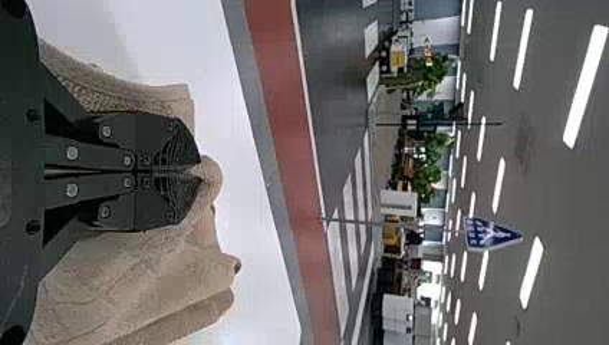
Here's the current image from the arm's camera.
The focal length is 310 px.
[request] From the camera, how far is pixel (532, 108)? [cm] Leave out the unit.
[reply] 473.8
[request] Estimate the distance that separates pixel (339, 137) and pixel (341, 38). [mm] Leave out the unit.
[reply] 1426
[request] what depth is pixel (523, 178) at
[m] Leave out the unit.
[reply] 4.988
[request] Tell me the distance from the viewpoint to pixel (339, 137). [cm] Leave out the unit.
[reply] 446.6
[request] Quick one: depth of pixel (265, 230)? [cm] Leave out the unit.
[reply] 58.2
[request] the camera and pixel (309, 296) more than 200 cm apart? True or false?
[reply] True
